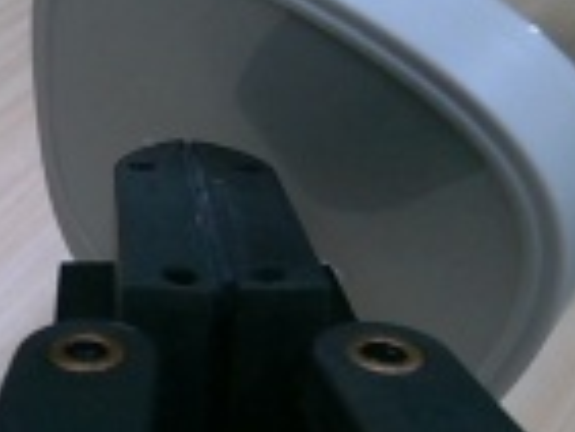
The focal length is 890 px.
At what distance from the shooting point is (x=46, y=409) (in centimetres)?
6.6

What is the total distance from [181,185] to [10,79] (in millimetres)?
232

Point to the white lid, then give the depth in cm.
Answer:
(324, 116), 10.8 cm

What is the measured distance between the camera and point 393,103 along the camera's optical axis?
100 millimetres

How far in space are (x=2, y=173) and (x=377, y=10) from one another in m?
0.222

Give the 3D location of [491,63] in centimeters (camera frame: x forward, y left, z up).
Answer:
(9.7, -2.0, 1.6)

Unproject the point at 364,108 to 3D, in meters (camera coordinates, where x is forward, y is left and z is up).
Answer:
(0.103, -0.008, 0.012)

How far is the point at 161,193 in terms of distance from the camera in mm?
105

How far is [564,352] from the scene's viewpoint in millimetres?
293

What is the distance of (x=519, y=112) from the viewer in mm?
96

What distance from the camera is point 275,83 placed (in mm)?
110

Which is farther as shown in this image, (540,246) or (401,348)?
(540,246)

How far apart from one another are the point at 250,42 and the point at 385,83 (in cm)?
1.8

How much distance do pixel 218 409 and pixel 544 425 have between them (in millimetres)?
205

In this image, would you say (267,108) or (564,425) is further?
(564,425)

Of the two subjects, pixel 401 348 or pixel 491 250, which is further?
pixel 491 250

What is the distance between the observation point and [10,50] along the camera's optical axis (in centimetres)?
32.8

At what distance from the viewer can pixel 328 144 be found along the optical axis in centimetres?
11.2
